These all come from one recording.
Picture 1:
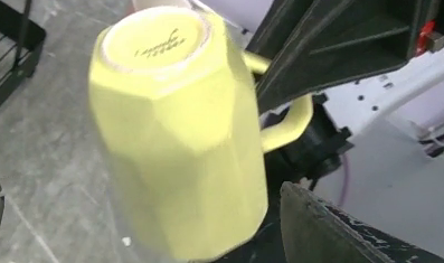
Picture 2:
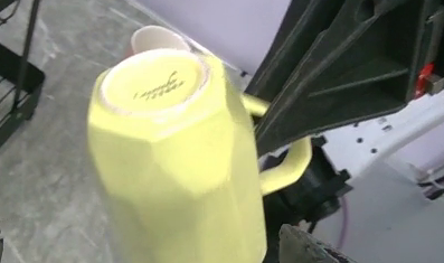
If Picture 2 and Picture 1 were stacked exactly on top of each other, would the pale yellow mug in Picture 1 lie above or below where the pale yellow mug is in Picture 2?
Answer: above
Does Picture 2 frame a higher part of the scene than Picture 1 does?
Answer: yes
